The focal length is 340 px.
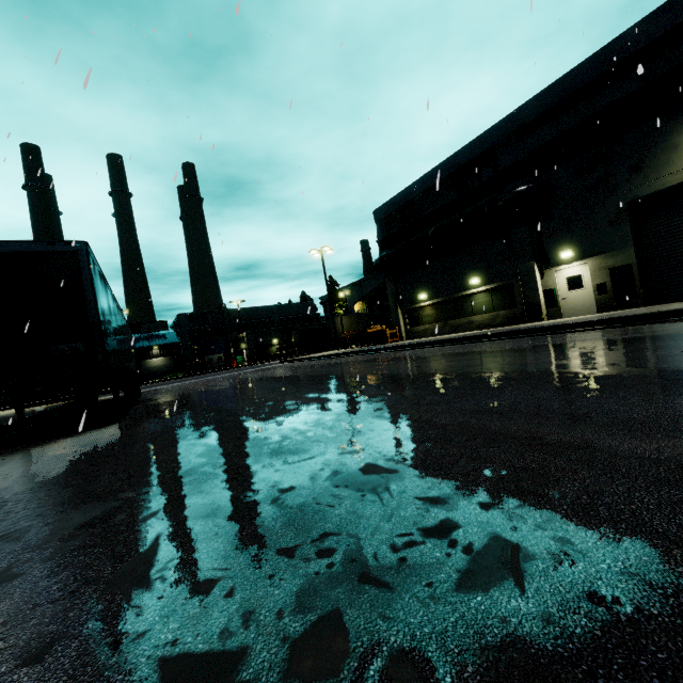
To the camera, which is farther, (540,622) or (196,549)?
(196,549)

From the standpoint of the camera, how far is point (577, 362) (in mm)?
5184

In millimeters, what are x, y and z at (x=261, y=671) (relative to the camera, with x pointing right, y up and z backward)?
(-228, -948, -980)

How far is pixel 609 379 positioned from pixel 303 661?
416 centimetres

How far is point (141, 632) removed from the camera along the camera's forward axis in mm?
1212

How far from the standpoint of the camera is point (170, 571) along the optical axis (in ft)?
5.10

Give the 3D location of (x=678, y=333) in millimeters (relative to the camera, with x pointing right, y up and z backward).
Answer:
(6335, 151, -6426)

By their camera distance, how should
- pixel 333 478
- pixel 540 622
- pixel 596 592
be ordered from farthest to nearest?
pixel 333 478 > pixel 596 592 > pixel 540 622

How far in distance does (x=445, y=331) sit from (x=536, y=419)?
71.2 feet

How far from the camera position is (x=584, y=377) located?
4.08 m

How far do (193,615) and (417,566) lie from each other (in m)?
0.85

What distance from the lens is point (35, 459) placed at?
16.1ft

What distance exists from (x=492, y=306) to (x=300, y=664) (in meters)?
21.8

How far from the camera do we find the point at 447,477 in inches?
79.7

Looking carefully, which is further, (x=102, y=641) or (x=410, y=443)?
(x=410, y=443)

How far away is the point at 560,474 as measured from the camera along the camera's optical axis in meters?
1.83

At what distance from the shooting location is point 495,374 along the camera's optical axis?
541cm

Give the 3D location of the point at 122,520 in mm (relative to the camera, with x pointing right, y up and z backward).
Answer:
(-1427, -1163, -2223)

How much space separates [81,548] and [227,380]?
55.1 feet

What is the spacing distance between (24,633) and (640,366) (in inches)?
223

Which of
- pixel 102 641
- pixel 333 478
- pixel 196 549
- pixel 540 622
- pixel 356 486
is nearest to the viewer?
pixel 540 622

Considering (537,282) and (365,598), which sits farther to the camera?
(537,282)

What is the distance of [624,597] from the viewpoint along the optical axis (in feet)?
3.34
